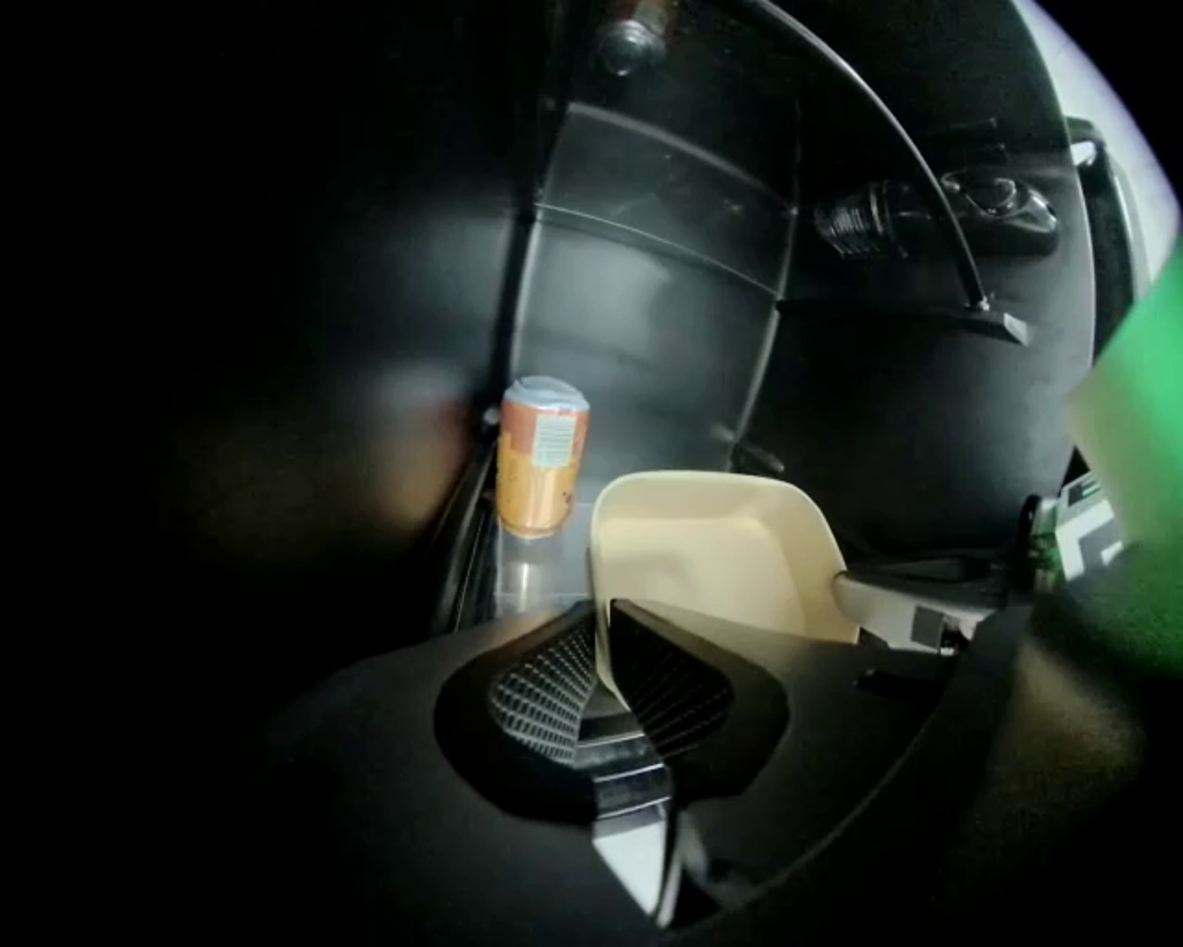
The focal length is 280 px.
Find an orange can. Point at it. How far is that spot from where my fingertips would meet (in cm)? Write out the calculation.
Where the fingertips would meet: pixel (615, 596), depth ≈ 11.0 cm
Orange can: pixel (544, 413), depth ≈ 17.2 cm
Ahead = object depth − fingertip depth = 17.2 − 11.0 = 6.2 cm
Right of the fingertips ≈ -4.1 cm
Down from the fingertips ≈ -8.8 cm
Distance = √(ahead² + right² + down²) = √(6.2² + (-4.1)² + (-8.8)²) = 11.5 cm
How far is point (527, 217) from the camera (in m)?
0.18
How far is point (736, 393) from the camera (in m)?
0.30
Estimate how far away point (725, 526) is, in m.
0.17
